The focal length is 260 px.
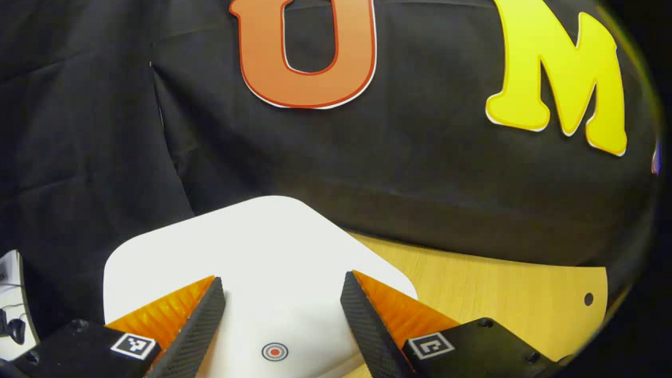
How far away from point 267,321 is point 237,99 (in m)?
0.459

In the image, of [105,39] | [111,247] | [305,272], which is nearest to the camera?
[305,272]

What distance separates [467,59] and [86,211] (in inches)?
35.29

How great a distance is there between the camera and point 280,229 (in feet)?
0.672

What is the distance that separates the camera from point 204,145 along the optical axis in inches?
22.03

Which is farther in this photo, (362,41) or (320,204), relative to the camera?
(320,204)

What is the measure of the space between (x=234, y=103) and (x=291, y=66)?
0.509 ft

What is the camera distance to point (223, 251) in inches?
6.84

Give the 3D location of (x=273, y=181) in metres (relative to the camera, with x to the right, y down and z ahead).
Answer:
(-0.136, -0.019, 0.538)

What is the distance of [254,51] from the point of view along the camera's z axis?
0.386 meters

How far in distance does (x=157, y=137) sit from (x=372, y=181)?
1.831 feet

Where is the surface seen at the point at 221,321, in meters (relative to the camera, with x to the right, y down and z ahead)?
(-0.062, 0.089, 0.119)

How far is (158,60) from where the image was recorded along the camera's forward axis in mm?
443

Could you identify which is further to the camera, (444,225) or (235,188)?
(235,188)

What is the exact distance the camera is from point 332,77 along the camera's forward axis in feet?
1.201

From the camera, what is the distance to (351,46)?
33.2cm

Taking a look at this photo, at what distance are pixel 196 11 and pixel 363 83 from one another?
438 millimetres

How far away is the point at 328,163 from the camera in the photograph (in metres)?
0.448

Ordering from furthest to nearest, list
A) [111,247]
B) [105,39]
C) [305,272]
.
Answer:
[111,247], [105,39], [305,272]

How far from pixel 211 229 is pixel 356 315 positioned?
0.143m

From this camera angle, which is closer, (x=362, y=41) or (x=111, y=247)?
(x=362, y=41)

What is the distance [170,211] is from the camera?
2.070 feet

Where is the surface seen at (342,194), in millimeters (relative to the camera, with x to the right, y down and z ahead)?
(12, 12, 482)
